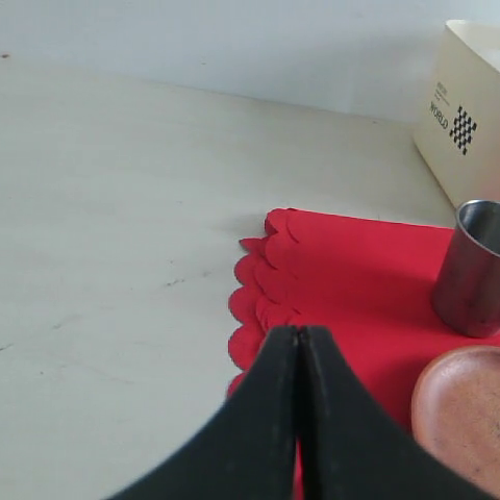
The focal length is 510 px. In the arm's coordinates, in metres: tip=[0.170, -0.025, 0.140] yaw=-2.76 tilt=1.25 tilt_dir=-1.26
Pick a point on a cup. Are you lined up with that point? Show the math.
Cup: at (495, 266)
Going straight down, the gripper lands: below the image
Gap right in the image ≈ 0.149 m
Gap up in the image ≈ 0.167 m
Image right, in the arm's axes = (cos(yaw), sin(yaw)) = (cos(-2.76), sin(-2.76)) = (-0.928, -0.372)
Image up, in the arm's axes = (-sin(yaw), cos(yaw)) = (0.372, -0.928)
Move = gap right × image right + gap up × image up = 0.149 × (-0.928, -0.372) + 0.167 × (0.372, -0.928) = (-0.076, -0.210) m
New position = tip + move = (0.170, -0.025) + (-0.076, -0.210) = (0.094, -0.235) m
Distance to move = √((-0.076)² + (-0.210)²) = 0.223 m
Lined up (within 0.02 m)? 0.223 ≥ 0.02, so no
